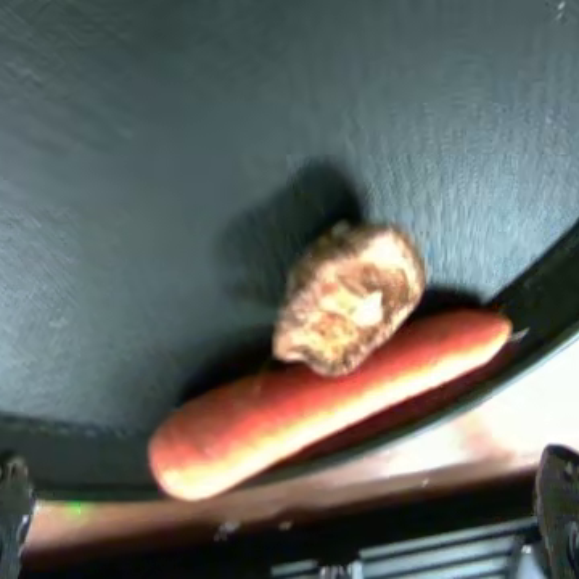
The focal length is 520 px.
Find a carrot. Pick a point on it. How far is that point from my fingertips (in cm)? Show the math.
Where the fingertips would meet: pixel (282, 475), depth ≈ 9.5 cm
Carrot: pixel (238, 428), depth ≈ 17.6 cm
Forward = object depth - fingertip depth = 17.6 - 9.5 = 8.1 cm
Right of the fingertips ≈ -1.6 cm
Down from the fingertips ≈ 1.3 cm
Total distance = √(forward² + right² + down²) = √(8.1² + (-1.6)² + 1.3²) = 8.4 cm
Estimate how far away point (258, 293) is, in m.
0.174
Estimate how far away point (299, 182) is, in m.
0.155
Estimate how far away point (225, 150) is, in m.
0.146
